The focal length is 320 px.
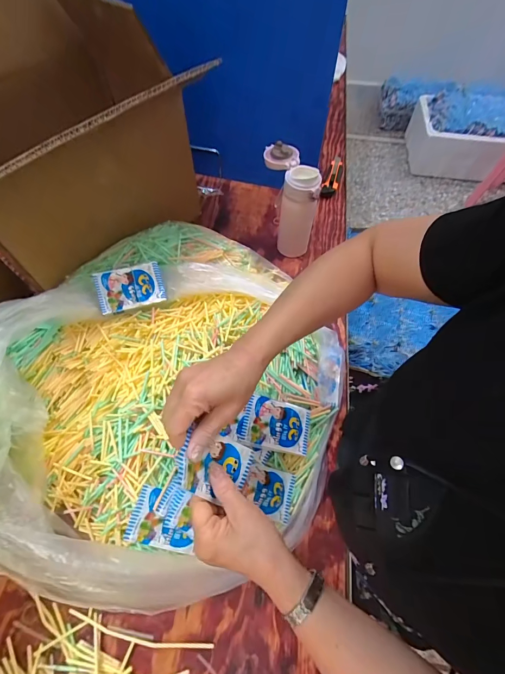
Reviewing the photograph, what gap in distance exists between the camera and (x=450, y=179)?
1.788 m

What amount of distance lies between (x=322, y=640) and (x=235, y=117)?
84.9 centimetres

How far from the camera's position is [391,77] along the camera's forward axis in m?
1.994

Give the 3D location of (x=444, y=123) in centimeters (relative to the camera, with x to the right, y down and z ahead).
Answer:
(97.0, -107.7, 163.8)

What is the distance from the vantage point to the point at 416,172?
183.6 cm

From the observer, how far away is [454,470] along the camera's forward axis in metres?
0.228

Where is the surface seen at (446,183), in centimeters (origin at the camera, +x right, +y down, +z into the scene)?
(106.6, -84.2, 178.0)

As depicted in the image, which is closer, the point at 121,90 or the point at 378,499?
the point at 378,499

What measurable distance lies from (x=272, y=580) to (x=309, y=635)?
51 millimetres

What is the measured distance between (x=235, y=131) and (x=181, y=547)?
83.0 centimetres

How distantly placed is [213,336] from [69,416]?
0.860ft

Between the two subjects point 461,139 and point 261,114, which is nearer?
point 261,114

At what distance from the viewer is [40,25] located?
599 mm

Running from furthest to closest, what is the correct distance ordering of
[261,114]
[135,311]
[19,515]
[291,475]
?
[261,114] → [135,311] → [291,475] → [19,515]

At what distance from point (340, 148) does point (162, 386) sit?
84.5cm

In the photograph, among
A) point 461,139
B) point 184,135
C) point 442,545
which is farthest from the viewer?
point 461,139

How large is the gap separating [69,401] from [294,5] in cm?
60.1

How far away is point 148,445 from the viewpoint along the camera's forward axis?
46.8 centimetres

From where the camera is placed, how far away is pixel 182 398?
0.302 metres

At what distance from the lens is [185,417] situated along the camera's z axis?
298 millimetres

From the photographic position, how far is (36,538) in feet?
1.097

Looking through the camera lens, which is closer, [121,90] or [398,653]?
[398,653]

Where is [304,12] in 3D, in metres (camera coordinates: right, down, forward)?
(0.058, -0.359, 0.359)
